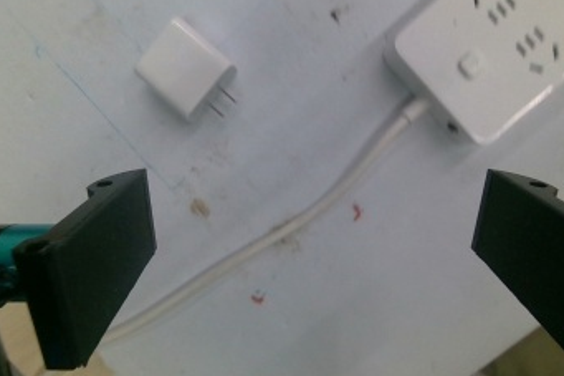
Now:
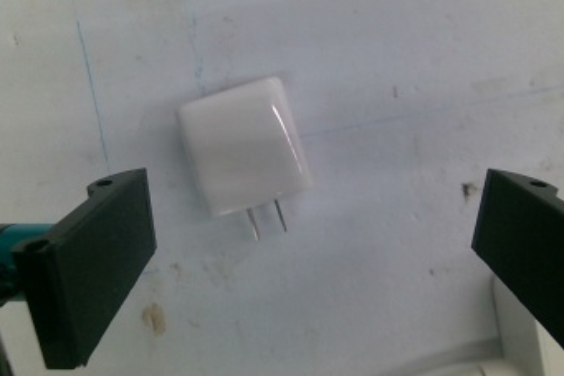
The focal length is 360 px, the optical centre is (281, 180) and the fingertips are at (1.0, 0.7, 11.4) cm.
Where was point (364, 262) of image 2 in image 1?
[299, 97]
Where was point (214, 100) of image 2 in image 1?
[151, 51]
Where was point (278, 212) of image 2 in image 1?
[231, 99]
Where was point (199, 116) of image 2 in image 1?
[150, 66]
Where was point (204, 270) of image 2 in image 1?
[210, 161]
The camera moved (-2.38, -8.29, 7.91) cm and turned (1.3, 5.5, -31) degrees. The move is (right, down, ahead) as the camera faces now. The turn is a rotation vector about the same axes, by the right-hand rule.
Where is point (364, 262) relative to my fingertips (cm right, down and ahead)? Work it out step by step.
Same point in image 1: (299, 97)
Lens distortion: small
Without the rotation = (299, 97) rotated by (-1.3, -5.5, 31) degrees = (304, 117)
Disparity in y = 117 − 262 = -145 px
Pixels from centre = 117 − 180 = -63 px
Depth = (focal length × move down − pixels from centre × move ahead) ÷ disparity = (360 × (-8.29) − (-63) × 7.91) ÷ (-145) = (-2984.4 − (-498.33)) ÷ (-145) = -2486.07 ÷ (-145) = 17.1 cm
Right of the camera = (x − centre x) × depth ÷ focal length = (364 − 281) × 17.1 ÷ 360 = 3.9 cm
Down from the camera = (y − centre y) × depth ÷ focal length = (262 − 180) × 17.1 ÷ 360 = 3.9 cm
From the fingertips = (right, down, depth) − fingertips = (3.9, 3.9, 17.1) − (1.0, 0.7, 11.4) = (2.9, 3.2, 5.7) cm
Would the fingertips close on that exact spot? no
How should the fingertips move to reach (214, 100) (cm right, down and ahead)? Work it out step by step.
Same point in image 1: (151, 51)
Lens distortion: small
Without the rotation = (151, 51) rotated by (-1.3, -5.5, 31) degrees = (200, -2)
Disparity in y = -2 − 100 = -102 px
Pixels from centre = -2 − 180 = -182 px
Depth = (focal length × move down − pixels from centre × move ahead) ÷ disparity = (360 × (-8.29) − (-182) × 7.91) ÷ (-102) = (-2984.4 − (-1439.62)) ÷ (-102) = -1544.78 ÷ (-102) = 15.1 cm
Right of the camera = (x − centre x) × depth ÷ focal length = (214 − 281) × 15.1 ÷ 360 = -2.8 cm
Down from the camera = (y − centre y) × depth ÷ focal length = (100 − 180) × 15.1 ÷ 360 = -3.4 cm
From the fingertips = (right, down, depth) − fingertips = (-2.8, -3.4, 15.1) − (1.0, 0.7, 11.4) = (-3.8, -4.1, 3.7) cm
Would the fingertips close on that exact spot? no
